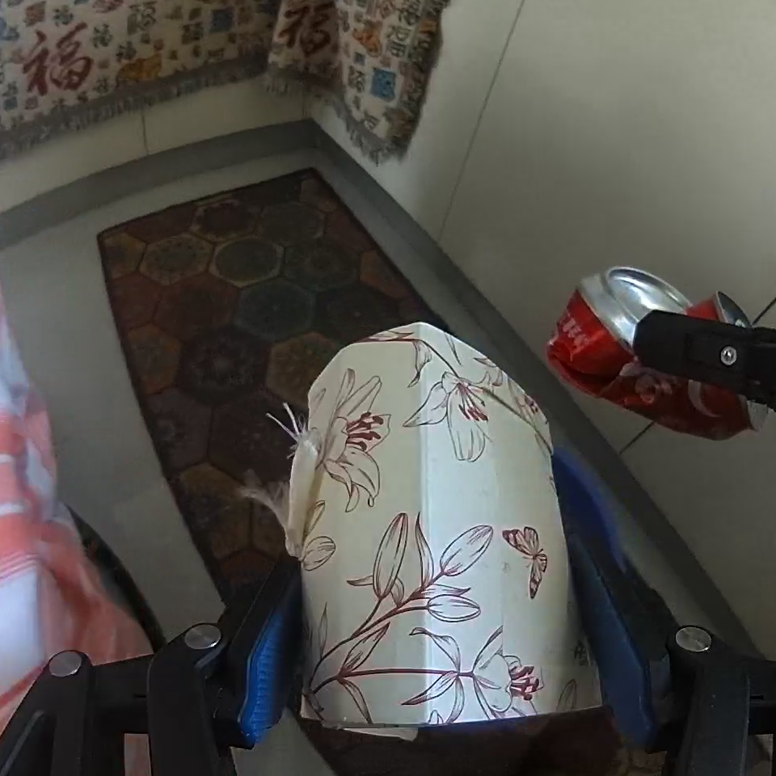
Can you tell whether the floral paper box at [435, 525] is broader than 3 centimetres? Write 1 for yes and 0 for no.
1
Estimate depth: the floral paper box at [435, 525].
The floral paper box at [435, 525] sits about 8.6 centimetres away.
